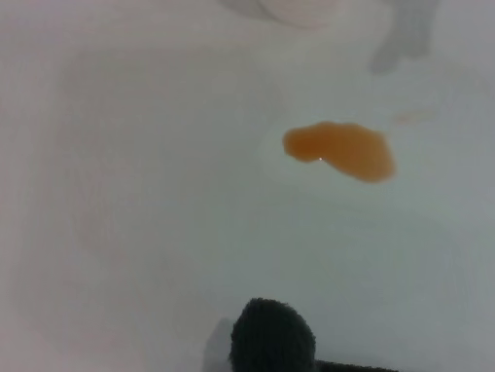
the stain span:
2.1 in
